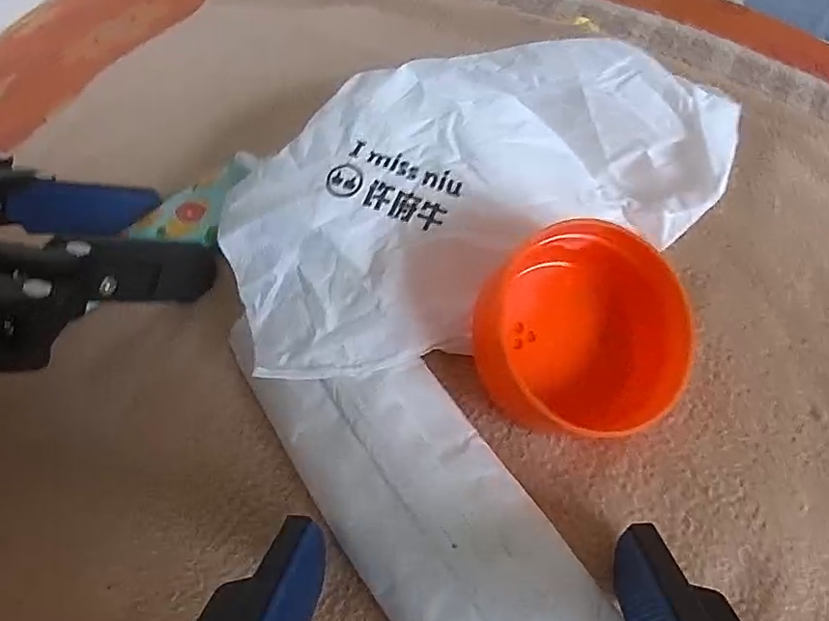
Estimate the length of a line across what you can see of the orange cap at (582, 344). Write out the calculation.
Real size ~ 4.8 cm
Endpoints: (582, 218), (582, 435)
Apparent size = 435 - 218 = 217 px
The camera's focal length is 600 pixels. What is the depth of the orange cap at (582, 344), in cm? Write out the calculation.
Distance = focal length * real size / apparent size = 600 * 4.8 / 217 = 13.3 cm
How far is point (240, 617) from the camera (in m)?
0.080
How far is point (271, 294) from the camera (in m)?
0.144
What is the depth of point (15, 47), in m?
0.423
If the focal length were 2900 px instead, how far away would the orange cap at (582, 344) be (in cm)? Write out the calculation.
Distance = focal length * real size / apparent size = 2900 * 4.8 / 217 = 64.1 cm
